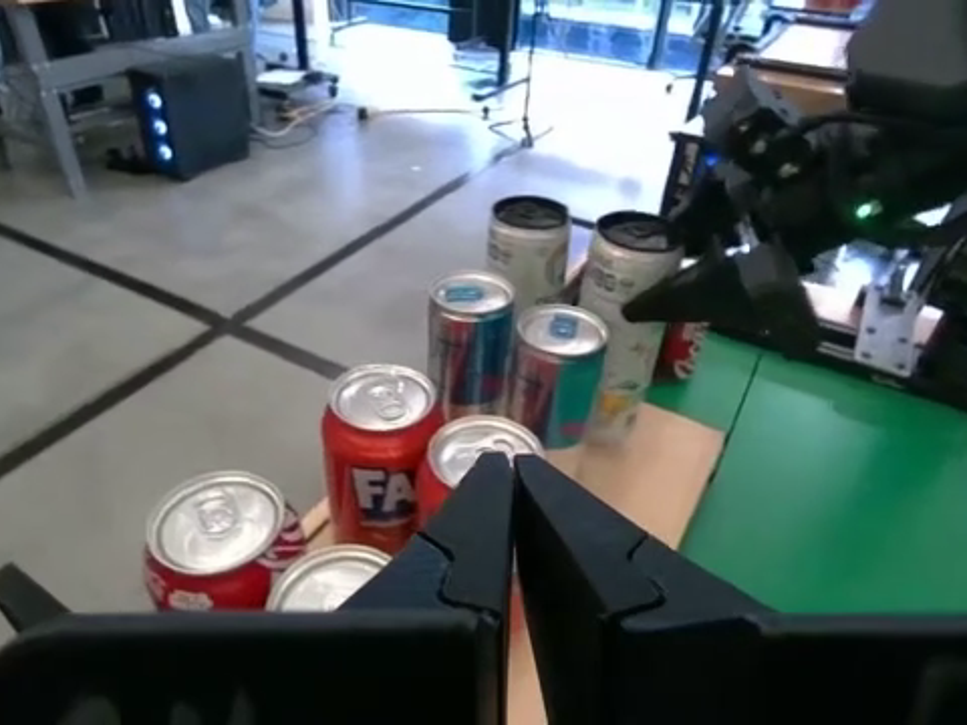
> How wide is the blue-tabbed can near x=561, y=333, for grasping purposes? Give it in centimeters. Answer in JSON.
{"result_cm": 5.0}
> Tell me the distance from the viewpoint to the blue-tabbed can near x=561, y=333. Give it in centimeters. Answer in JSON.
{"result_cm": 37.0}
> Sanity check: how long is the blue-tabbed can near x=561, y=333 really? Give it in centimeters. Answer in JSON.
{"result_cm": 8.6}
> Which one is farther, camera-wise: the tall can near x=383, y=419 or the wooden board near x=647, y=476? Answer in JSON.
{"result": "wooden board"}
